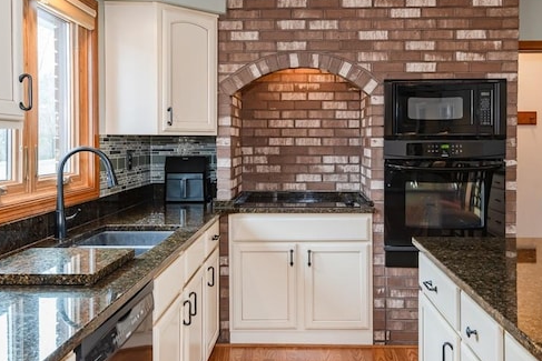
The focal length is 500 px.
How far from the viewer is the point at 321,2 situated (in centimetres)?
312

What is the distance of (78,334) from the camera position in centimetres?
118

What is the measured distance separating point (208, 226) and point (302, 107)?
51.6 inches

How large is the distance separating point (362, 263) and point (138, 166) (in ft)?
5.40

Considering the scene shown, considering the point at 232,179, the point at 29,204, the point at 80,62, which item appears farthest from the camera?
the point at 232,179

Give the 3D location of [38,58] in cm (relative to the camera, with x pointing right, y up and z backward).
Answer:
(-108, 57, -239)

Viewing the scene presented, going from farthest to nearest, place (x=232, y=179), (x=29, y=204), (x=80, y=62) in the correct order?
(x=232, y=179)
(x=80, y=62)
(x=29, y=204)

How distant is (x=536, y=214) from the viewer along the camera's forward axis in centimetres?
450

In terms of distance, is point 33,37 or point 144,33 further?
point 144,33

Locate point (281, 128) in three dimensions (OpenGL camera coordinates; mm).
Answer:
(75, 385, -3678)

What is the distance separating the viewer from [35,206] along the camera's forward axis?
2.24m

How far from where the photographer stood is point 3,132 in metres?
2.15

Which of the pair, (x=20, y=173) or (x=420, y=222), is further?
(x=420, y=222)

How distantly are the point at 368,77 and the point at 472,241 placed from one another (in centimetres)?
144

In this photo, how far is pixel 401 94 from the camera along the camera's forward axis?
310cm

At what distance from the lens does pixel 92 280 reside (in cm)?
154

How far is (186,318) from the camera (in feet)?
7.68

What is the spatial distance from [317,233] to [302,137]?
0.86m

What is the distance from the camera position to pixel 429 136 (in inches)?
121

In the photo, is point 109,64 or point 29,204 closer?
point 29,204

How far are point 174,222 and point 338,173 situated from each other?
145 centimetres

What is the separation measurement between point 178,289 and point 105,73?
1.47m

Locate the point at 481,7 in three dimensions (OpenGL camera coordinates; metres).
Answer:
(1.32, 1.09, -3.03)
